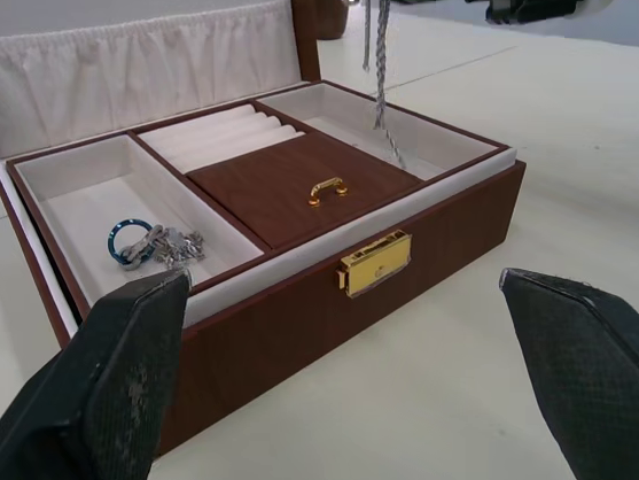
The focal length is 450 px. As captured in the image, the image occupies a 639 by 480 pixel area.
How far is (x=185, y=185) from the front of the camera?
20.8 centimetres

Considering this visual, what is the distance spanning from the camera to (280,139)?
25.2cm

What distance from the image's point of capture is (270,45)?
326 millimetres

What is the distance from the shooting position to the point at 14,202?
0.199 m

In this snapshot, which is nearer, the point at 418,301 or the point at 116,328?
the point at 116,328

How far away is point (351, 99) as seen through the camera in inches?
12.55

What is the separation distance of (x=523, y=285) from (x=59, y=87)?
26.6 cm

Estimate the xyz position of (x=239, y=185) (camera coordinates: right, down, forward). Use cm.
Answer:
(-3.7, -2.5, 20.6)

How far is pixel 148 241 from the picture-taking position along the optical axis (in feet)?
0.636

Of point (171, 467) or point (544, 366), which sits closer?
point (544, 366)

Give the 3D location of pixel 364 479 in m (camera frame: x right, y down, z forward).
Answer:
(0.015, 0.081, 0.154)

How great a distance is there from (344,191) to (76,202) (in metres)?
0.148

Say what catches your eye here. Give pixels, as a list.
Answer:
- chain (381, 66)

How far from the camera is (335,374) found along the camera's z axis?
0.190m

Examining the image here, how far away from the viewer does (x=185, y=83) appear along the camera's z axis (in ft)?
0.974

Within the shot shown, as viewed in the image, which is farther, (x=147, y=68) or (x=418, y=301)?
(x=147, y=68)

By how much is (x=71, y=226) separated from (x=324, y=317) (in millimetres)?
138

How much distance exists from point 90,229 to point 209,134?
0.082 metres
